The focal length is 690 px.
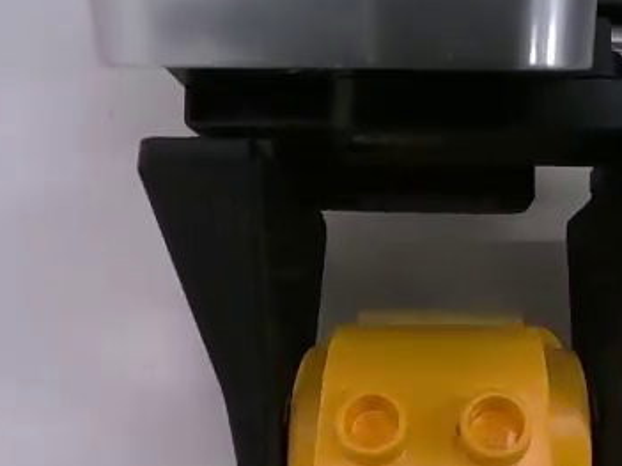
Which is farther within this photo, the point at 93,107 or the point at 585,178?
the point at 93,107

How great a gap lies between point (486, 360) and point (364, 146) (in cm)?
3.9

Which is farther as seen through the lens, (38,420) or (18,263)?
(18,263)

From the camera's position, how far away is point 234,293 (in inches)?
4.47

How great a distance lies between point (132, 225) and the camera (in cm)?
20.4

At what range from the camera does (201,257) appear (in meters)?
0.113

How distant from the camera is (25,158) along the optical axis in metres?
0.228

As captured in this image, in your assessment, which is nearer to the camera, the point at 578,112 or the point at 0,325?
the point at 578,112

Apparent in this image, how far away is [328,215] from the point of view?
0.196 m

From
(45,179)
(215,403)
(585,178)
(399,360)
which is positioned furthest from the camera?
(45,179)

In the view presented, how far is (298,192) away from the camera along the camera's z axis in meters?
0.131

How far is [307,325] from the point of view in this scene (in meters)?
0.142

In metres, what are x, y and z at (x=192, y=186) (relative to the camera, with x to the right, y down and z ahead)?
(-0.018, -0.007, 0.112)

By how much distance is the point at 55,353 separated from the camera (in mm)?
182

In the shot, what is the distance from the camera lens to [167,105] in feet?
0.769

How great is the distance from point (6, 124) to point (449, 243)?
0.486 feet

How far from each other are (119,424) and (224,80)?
0.092m

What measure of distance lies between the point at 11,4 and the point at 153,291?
153mm

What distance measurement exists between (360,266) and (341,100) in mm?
80

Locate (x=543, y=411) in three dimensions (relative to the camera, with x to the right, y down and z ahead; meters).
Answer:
(0.031, 0.024, 0.088)

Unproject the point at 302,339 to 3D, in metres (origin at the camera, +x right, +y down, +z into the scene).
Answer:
(-0.001, 0.020, 0.132)

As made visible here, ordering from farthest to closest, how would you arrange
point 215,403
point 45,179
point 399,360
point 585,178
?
point 45,179 > point 585,178 > point 215,403 > point 399,360
